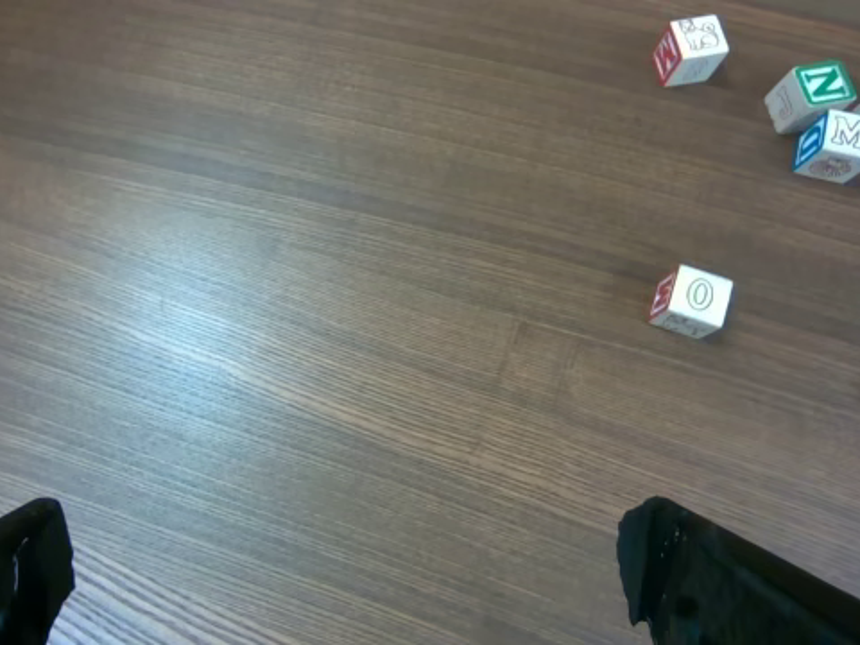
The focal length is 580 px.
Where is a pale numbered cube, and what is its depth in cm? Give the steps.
Pixel: (839, 144)
Opposite edges: (831, 179), (845, 113)
Size in the image = √((845 − 831)² + (179 − 113)²) = 67 px
True size ≈ 4.0 cm
Depth = focal length × true size / size in the image = 580 × 4.0 / 67 = 34.6 cm
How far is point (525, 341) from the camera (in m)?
0.359
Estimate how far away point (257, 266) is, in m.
0.388
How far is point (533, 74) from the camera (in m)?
0.416
